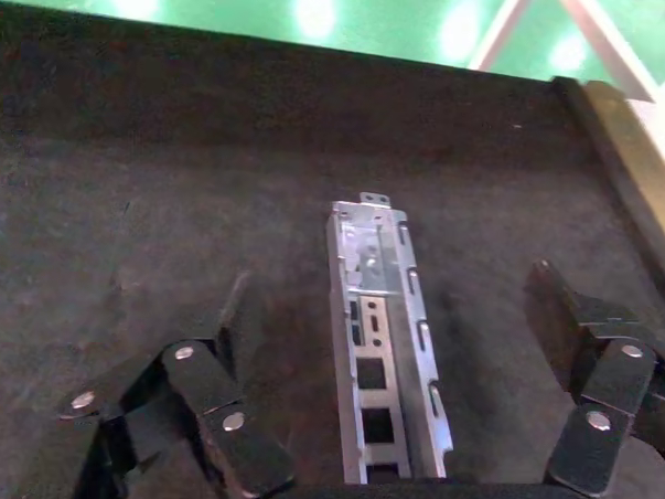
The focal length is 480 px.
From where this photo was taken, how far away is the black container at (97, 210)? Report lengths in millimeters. It's about 220 mm away.
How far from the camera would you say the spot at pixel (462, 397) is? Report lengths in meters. It's roughly 0.225 m from the lens.
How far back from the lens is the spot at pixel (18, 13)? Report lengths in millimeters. Somewhere near 254 mm.
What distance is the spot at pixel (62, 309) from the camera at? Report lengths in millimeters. About 197 mm.
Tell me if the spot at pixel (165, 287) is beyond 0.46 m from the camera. no
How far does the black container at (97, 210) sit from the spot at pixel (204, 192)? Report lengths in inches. Estimated: 1.8 in.
